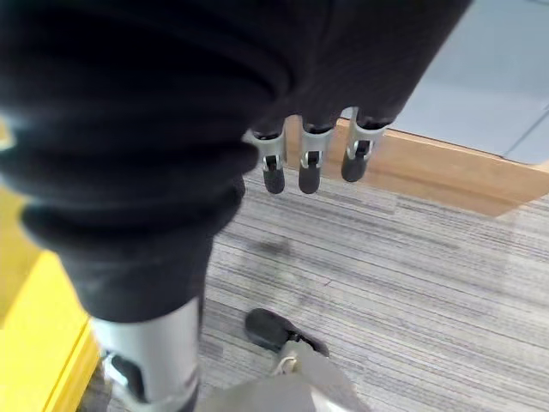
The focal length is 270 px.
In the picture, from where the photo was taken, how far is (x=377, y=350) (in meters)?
0.56

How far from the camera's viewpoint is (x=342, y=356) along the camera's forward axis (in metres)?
0.56

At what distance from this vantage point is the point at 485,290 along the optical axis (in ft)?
1.93

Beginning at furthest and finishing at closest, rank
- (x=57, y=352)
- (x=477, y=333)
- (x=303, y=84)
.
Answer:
1. (x=477, y=333)
2. (x=57, y=352)
3. (x=303, y=84)

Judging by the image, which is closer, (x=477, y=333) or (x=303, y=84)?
(x=303, y=84)

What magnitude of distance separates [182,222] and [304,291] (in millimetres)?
579

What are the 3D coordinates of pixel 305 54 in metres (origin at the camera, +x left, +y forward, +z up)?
(-0.011, 0.066, 0.040)

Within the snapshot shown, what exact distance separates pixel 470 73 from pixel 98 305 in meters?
0.46

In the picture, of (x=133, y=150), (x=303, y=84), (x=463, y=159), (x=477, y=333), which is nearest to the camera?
(x=133, y=150)

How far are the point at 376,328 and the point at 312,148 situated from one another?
0.54 meters

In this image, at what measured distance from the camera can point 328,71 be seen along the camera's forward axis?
8.0 centimetres

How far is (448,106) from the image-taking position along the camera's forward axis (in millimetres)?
404

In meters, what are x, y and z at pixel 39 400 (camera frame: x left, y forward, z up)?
(0.287, 0.353, -0.236)

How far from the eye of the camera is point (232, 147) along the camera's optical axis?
0.07 m

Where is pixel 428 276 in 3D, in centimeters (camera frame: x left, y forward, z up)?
(-37.2, 60.4, -12.8)

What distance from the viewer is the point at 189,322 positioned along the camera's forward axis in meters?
0.10

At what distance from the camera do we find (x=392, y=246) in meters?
0.63

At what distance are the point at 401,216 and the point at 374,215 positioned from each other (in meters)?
0.06

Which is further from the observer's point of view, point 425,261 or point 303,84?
point 425,261

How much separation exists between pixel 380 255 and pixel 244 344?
14.19 inches

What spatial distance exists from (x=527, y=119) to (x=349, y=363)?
505 millimetres

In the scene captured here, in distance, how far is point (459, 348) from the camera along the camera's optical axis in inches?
21.84
